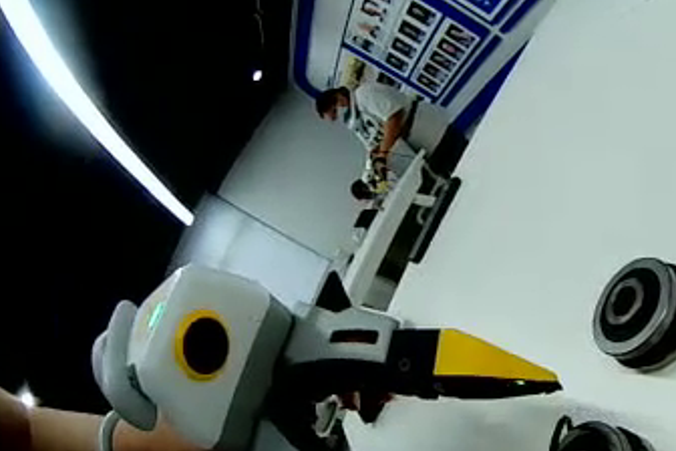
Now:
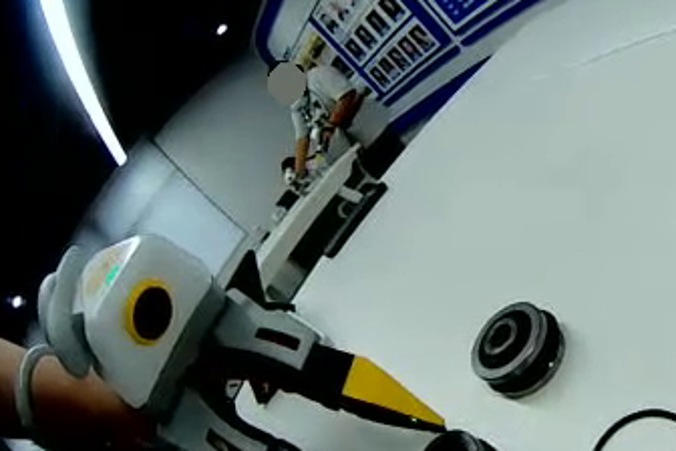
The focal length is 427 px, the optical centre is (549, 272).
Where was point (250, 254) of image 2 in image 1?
[332, 276]
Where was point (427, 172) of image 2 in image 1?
[504, 148]
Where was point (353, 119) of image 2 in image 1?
[411, 128]
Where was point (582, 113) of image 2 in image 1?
[649, 54]
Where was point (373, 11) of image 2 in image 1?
[403, 21]
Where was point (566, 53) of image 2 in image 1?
[611, 6]
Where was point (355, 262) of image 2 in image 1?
[443, 260]
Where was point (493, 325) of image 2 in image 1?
[614, 289]
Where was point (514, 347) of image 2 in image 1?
[643, 312]
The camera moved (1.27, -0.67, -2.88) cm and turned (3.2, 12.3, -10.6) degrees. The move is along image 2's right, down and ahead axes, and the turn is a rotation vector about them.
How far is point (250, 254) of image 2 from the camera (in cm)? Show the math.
In image 1: (332, 276)
Lens distortion: too large to triangulate
Depth ≈ 52.2 cm
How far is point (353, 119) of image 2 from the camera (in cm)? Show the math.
In image 1: (411, 128)
Lens distortion: too large to triangulate
Depth ≈ 207.0 cm
